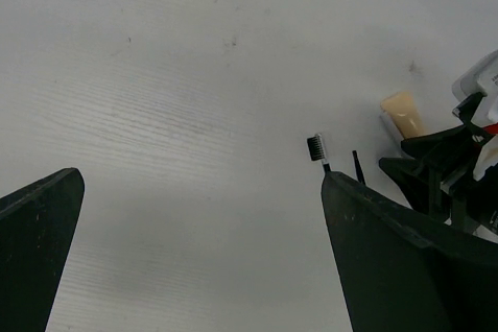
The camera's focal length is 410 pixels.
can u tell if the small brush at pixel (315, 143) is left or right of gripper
right
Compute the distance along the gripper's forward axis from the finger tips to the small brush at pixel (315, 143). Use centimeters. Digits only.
15.6
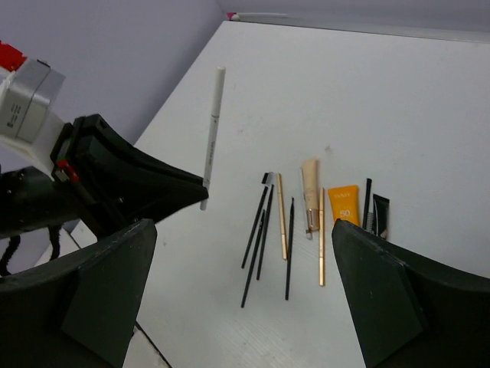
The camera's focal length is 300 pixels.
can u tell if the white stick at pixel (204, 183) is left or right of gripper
left
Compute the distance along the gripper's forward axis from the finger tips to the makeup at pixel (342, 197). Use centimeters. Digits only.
20.0
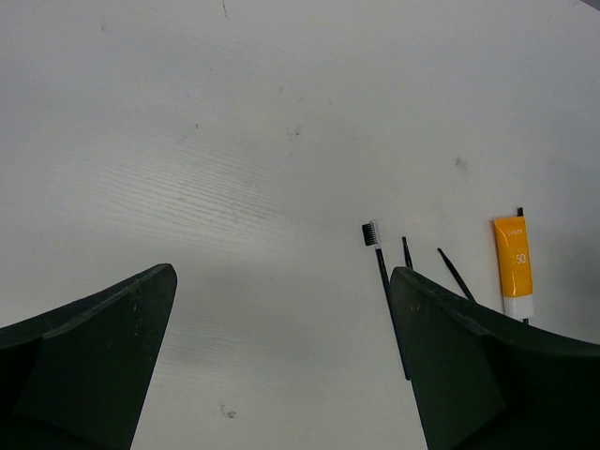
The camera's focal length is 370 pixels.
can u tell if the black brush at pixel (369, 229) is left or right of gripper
right
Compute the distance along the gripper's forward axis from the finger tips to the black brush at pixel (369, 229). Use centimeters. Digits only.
15.8
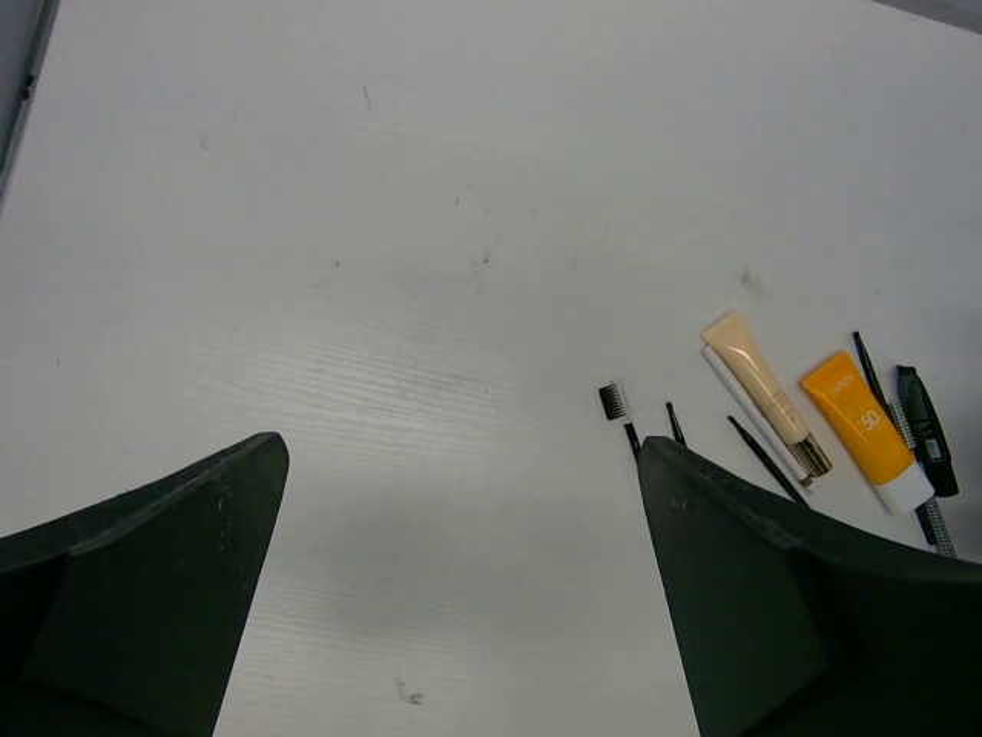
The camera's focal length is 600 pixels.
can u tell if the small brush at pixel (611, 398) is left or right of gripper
right
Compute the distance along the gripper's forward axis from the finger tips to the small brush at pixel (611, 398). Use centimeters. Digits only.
15.9
